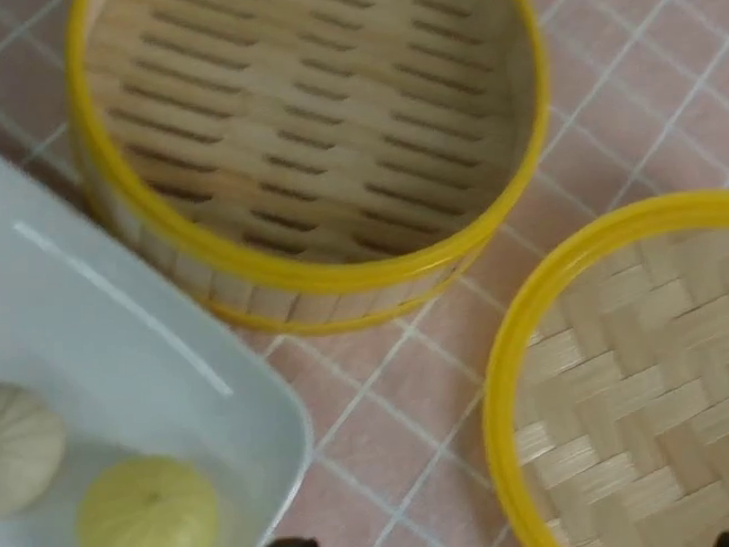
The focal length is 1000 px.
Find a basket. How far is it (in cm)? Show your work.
Position in the image: (312, 104)
Endpoints: (72, 134), (543, 134)
Size in pixels = 543 - 72 = 471 px
Actual size ~ 21.3 cm
Depth = focal length * actual size / size in pixels = 1000 * 21.3 / 471 = 45.2 cm
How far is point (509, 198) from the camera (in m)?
0.471
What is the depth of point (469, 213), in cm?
49.7
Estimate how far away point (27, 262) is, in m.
0.458
